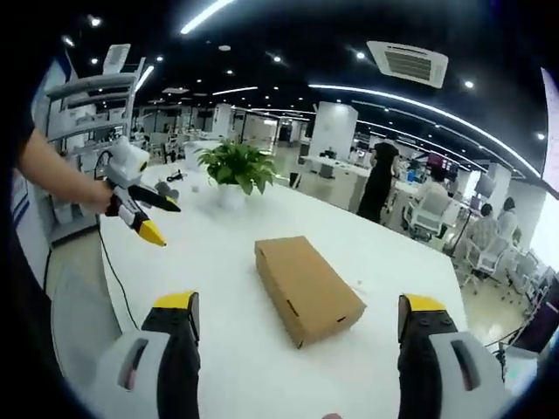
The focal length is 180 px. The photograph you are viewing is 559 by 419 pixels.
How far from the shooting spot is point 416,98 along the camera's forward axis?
2.609m

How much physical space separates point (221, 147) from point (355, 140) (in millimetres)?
5745

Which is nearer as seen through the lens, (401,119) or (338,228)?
(338,228)

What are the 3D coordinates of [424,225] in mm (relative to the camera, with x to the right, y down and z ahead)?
(1713, 157, 1969)

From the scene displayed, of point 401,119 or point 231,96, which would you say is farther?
point 231,96

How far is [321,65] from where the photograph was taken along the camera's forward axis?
2.612 metres

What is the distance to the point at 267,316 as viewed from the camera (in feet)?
1.239

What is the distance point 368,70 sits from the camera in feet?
7.698

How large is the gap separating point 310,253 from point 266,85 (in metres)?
5.327

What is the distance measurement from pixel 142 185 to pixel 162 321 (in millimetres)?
334

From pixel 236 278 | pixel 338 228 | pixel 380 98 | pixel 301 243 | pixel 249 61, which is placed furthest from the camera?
pixel 380 98

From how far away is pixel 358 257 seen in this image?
0.672 meters

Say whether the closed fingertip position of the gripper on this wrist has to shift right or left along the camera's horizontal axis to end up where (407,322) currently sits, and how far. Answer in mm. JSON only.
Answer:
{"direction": "right", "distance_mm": 48}

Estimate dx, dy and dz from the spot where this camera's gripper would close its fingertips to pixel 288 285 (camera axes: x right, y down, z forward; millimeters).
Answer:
(-23, 95, 240)

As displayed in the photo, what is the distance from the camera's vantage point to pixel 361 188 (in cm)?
324.8

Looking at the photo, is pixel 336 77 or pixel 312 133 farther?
pixel 312 133

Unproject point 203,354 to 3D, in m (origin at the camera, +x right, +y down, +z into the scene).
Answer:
(-0.175, 0.275, 0.246)

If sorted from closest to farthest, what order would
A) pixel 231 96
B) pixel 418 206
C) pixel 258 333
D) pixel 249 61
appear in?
pixel 258 333 < pixel 418 206 < pixel 249 61 < pixel 231 96

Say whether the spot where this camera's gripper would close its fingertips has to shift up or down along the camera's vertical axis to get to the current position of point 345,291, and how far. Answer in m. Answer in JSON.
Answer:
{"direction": "down", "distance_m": 0.120}

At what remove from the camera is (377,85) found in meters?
2.818

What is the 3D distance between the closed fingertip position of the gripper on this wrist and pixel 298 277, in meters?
0.283

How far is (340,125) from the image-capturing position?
5.141 meters

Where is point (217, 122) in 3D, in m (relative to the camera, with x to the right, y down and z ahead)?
(-2.765, -3.272, 5.618)

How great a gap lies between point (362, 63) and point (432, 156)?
200.6cm

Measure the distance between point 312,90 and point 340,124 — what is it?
1.409m

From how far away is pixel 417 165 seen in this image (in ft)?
15.922

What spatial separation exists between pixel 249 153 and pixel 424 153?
6.365m
